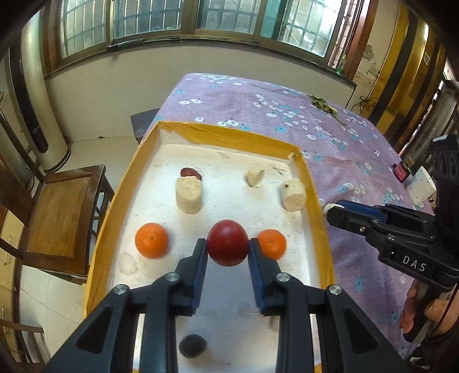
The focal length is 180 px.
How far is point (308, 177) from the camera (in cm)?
22.9
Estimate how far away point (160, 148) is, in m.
0.254
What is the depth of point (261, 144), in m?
0.266
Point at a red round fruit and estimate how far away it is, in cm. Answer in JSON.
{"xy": [227, 238], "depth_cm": 10.7}
